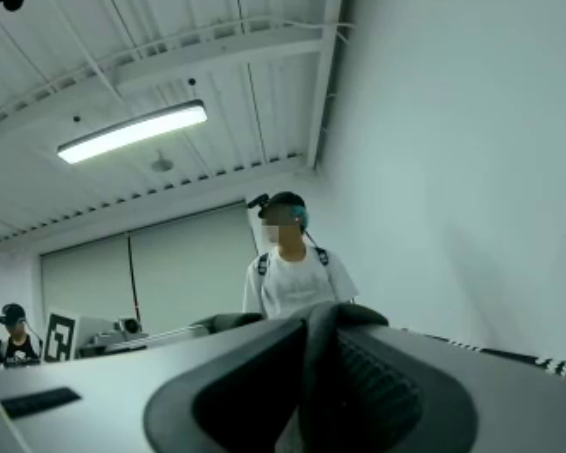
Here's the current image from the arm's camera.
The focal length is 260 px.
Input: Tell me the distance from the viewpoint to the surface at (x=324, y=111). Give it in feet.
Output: 8.3
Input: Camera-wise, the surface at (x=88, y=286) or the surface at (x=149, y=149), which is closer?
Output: surface at (x=149, y=149)
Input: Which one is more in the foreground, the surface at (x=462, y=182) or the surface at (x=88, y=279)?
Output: surface at (x=462, y=182)
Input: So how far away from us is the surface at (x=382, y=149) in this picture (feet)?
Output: 5.2
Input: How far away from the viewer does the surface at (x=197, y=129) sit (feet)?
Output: 8.0
